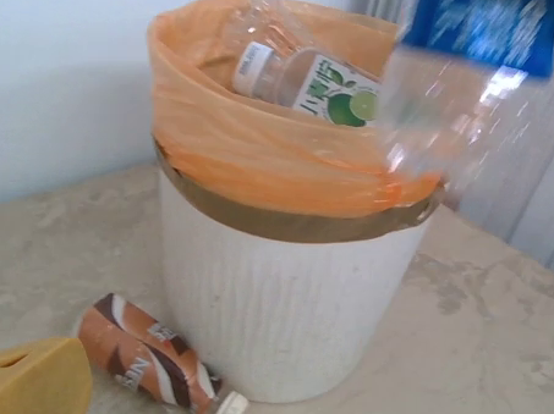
Tell me the sideways offset of the blue label at pixel <495, 22> relative to the end effector. In millimetres, please. -> right by 56
By how much should the gripper move forward to bring its tips level with the blue label at pixel <495, 22>? In millimetres, please. Leave out the unit. -> 92
Lateral shift needed to align the end effector with the white cap at pixel <234, 404>? In millimetres, please. -> left by 73
My hand camera: how far up or down to the blue label at pixel <495, 22> from my aim? In millimetres, please. -> up by 50
